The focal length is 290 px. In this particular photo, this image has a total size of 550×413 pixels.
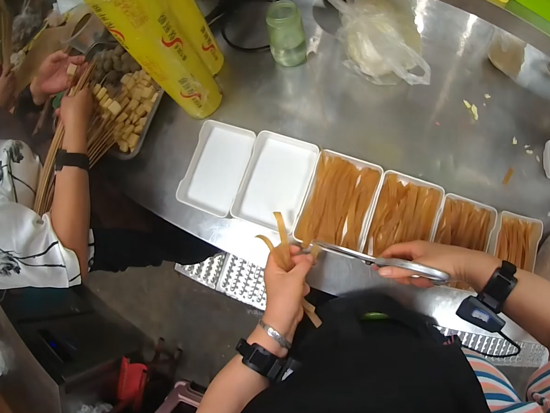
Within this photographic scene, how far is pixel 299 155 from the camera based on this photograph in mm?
514

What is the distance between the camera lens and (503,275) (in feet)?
0.88

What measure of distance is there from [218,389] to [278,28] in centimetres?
58.5

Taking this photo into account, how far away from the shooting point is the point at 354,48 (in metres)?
0.45

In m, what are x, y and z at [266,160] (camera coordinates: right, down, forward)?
(-0.017, -0.084, 0.526)

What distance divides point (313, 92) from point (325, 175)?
18.1 cm

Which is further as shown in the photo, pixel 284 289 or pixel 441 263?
pixel 284 289

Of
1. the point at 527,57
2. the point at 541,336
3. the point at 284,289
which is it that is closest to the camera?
the point at 541,336

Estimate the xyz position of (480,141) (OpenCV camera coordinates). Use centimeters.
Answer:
(41.2, -12.9, 45.9)

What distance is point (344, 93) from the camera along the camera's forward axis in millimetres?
526

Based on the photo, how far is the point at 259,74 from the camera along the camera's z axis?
1.865 feet

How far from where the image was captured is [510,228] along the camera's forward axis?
412 mm

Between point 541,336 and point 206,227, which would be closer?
point 541,336

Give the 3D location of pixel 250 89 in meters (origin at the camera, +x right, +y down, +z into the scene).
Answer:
(-0.061, -0.242, 0.570)

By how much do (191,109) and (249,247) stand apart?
0.29m

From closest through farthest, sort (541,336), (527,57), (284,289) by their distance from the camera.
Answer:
(541,336) < (284,289) < (527,57)

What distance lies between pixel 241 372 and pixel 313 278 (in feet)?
0.72

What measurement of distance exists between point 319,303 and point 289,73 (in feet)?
1.51

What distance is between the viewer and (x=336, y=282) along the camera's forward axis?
485 millimetres

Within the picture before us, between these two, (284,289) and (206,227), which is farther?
(206,227)

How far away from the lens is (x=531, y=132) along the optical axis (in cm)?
43.3

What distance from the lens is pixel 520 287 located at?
246 millimetres

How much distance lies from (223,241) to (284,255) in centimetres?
14.4
